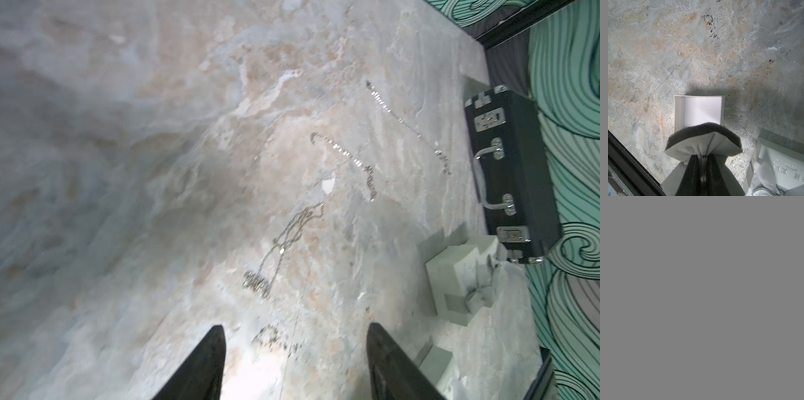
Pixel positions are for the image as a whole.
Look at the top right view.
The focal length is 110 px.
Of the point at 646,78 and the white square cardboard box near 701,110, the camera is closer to the white square cardboard box near 701,110.
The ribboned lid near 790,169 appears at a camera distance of 13.9 centimetres.
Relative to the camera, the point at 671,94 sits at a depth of 20.6 centimetres.
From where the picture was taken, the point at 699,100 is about 19.2 centimetres away.
